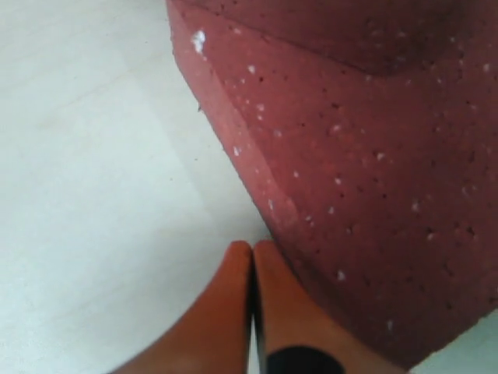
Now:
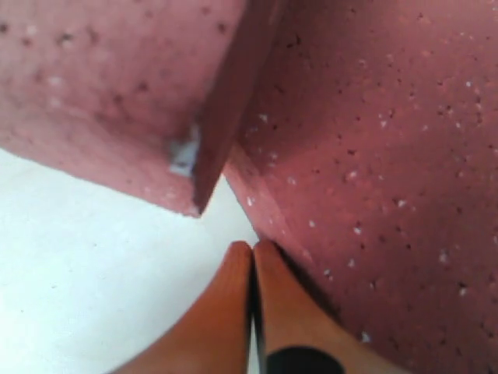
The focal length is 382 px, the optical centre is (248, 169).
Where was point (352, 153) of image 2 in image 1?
moved
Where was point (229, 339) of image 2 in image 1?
on the gripper
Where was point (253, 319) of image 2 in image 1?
on the gripper
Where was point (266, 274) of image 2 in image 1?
on the gripper
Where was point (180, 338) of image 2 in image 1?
on the gripper
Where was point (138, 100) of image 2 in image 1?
out of view
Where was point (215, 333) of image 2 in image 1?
on the gripper
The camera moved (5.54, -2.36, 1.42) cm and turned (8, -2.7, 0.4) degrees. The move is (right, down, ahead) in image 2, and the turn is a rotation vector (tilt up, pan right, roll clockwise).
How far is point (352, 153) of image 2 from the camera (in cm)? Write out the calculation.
Match in image 1: it moved, so can't triangulate
Depth: about 10.0 cm
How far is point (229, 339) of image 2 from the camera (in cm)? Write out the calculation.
Match in image 1: it moves with the camera, so can't triangulate
Depth: about 6.8 cm
